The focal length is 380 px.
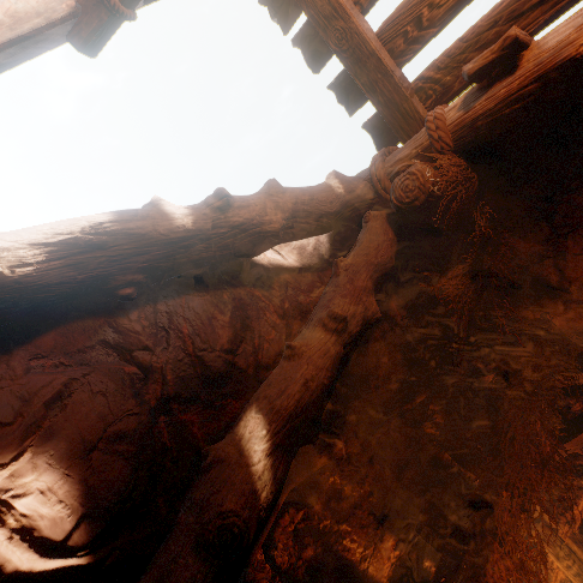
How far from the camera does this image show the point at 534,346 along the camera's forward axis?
12.4 feet

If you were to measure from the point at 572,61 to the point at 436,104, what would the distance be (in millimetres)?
1093

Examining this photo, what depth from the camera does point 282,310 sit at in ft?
9.00

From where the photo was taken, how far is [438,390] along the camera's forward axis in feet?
11.6

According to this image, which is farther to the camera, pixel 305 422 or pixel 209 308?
pixel 209 308

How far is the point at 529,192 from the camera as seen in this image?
9.99 ft

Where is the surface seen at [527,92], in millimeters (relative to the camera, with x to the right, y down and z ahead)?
(1413, -1183, 2421)

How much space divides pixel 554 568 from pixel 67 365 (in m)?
4.62

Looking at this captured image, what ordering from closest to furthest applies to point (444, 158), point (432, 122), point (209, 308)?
point (209, 308)
point (444, 158)
point (432, 122)

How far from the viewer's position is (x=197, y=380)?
6.98 feet

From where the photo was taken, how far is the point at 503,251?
2.79 meters

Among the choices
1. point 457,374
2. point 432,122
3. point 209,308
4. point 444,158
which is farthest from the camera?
point 457,374

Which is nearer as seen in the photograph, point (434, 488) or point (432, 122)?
point (432, 122)

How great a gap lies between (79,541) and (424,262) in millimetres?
3358

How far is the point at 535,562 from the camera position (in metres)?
2.31

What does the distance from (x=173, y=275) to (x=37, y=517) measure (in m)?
1.30

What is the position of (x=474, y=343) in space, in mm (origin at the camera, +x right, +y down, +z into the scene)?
(1796, 527, 3799)

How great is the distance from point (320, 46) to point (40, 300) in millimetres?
2991

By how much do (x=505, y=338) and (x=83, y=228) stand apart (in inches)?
152

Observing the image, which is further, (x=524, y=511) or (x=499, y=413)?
(x=499, y=413)

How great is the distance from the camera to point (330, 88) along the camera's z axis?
3542 millimetres

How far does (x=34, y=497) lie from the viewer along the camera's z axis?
4.88ft

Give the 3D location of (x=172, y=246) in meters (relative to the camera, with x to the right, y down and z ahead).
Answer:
(-0.65, -0.24, 2.08)
